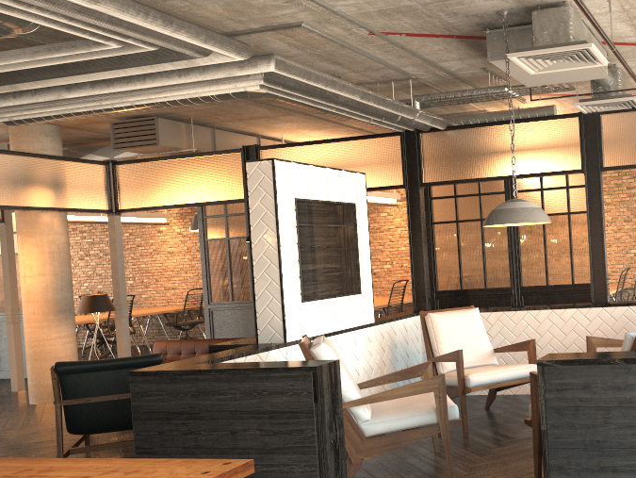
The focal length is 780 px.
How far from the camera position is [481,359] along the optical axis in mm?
6500

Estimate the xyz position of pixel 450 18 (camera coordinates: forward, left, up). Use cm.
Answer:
(580, -95, 162)

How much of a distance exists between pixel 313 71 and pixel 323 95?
540 millimetres

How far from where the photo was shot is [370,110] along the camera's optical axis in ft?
23.9

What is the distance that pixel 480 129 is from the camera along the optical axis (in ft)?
26.8

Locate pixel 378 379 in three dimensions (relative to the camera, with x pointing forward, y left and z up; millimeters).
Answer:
(5398, -404, -949)

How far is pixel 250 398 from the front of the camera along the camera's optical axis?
448 cm

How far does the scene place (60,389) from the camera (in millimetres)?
6248

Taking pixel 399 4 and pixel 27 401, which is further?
pixel 27 401

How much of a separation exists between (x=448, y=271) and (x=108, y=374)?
174 inches

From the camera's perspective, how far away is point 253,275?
5890 mm

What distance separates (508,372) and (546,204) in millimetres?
3437

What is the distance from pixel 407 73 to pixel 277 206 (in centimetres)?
244

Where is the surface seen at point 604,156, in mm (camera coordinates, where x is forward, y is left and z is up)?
(7488, -2801, 845)

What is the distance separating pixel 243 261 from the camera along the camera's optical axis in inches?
431

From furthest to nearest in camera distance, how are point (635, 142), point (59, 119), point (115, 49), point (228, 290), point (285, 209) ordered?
point (228, 290)
point (59, 119)
point (635, 142)
point (285, 209)
point (115, 49)

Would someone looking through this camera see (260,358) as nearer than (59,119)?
Yes

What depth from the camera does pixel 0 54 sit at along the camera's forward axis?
5.65 meters

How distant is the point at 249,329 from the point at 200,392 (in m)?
6.28

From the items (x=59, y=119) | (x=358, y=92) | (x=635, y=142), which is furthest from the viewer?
(x=59, y=119)

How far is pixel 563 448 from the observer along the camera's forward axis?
3.59m

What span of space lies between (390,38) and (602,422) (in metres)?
3.83

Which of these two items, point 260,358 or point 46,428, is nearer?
point 260,358
